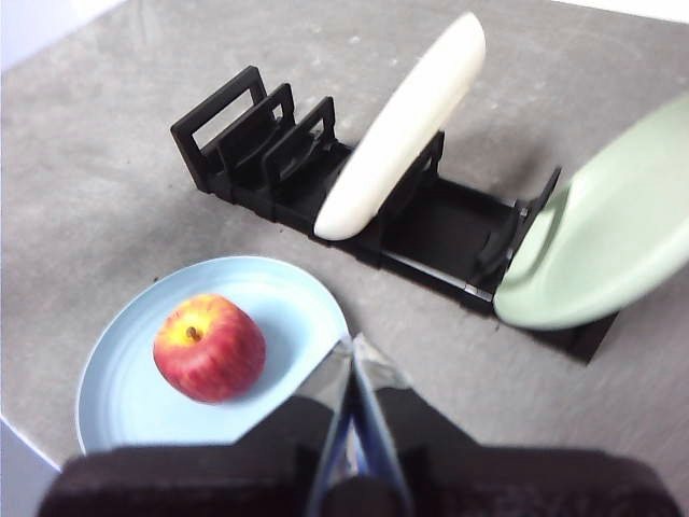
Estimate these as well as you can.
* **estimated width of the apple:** 7.4 centimeters
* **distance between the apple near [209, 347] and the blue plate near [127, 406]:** 10.6 centimeters
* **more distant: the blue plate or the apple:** the blue plate
